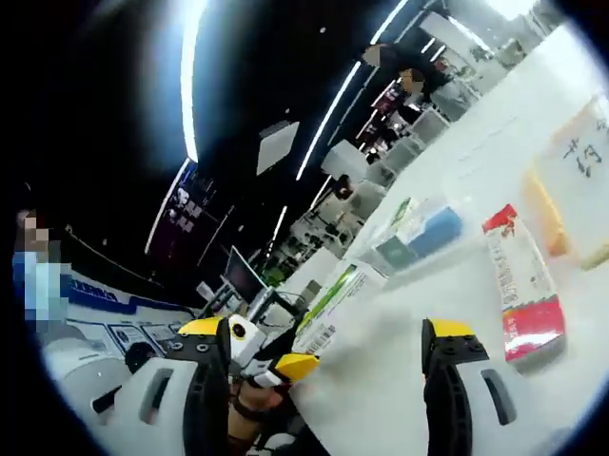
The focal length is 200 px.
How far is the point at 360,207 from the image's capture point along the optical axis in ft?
6.142

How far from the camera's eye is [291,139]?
353.4 centimetres

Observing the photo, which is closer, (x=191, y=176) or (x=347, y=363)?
(x=347, y=363)

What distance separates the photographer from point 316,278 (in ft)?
6.919

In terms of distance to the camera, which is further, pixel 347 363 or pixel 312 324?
pixel 347 363

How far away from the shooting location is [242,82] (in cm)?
182.3

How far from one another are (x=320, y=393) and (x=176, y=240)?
0.969 meters

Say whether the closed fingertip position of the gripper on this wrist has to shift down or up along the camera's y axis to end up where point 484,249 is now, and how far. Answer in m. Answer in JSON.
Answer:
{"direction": "up", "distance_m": 0.037}

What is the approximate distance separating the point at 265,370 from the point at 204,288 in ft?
14.841

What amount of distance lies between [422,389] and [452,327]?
85 millimetres

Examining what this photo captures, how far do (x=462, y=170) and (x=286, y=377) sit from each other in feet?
1.540

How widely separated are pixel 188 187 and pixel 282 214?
4075mm

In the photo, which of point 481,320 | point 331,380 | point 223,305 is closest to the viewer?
point 481,320

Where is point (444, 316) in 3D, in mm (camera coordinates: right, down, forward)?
(115, 82, 157)

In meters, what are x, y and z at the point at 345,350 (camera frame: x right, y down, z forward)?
(0.031, 0.177, 0.263)

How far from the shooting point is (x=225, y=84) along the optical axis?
5.440ft

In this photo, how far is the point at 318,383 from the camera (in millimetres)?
240

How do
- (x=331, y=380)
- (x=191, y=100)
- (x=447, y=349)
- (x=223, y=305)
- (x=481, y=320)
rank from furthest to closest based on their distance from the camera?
1. (x=223, y=305)
2. (x=191, y=100)
3. (x=331, y=380)
4. (x=481, y=320)
5. (x=447, y=349)

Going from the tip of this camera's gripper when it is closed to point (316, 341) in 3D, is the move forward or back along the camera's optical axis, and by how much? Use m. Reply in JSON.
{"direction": "forward", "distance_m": 0.056}

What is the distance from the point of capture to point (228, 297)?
4009mm

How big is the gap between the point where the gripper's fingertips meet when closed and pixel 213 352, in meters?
0.087

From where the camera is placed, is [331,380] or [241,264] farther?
[241,264]

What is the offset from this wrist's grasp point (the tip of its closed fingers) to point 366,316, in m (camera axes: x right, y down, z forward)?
(0.054, 0.079, 0.166)

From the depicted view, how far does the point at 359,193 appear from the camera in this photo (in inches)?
70.60

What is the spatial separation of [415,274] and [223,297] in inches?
182.90

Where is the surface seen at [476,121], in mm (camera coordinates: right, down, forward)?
(485, -356, 437)

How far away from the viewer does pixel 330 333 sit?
0.186 m
